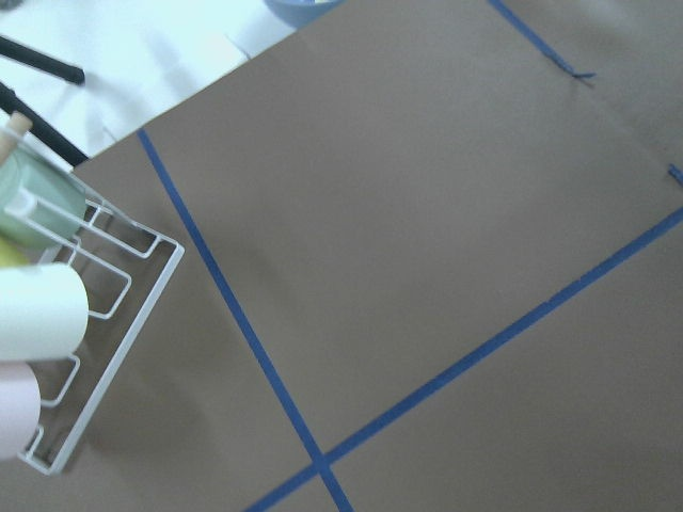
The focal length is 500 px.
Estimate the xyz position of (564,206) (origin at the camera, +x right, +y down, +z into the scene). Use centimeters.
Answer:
(20.2, -4.8, 45.2)

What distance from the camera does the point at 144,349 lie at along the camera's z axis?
0.466 m

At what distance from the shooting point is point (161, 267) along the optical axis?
48.7 centimetres

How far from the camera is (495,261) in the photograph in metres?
0.444

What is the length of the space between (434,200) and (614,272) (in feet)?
0.549

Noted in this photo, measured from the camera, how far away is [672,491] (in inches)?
14.48

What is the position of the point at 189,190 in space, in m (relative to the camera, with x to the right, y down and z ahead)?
(-0.158, -0.071, 0.515)

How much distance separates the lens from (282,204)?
494mm

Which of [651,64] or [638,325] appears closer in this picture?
[638,325]

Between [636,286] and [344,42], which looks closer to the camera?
[636,286]

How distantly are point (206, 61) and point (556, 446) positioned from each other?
0.636 metres

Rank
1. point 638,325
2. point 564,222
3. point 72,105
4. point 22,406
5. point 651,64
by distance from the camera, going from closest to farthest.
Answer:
point 22,406
point 638,325
point 564,222
point 651,64
point 72,105

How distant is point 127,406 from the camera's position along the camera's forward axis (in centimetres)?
45.0

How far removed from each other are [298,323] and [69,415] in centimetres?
22.6

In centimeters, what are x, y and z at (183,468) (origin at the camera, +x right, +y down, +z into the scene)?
(-13.7, 18.0, 42.6)

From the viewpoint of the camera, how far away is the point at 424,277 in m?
0.449

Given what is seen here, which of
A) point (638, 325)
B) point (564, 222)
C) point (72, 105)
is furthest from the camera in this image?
point (72, 105)

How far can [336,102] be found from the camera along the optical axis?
52.4 centimetres

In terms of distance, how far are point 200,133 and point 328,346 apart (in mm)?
272

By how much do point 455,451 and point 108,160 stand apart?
1.497ft

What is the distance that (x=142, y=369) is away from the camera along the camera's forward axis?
46.0 cm

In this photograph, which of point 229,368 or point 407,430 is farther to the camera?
point 229,368

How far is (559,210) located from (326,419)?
280 millimetres
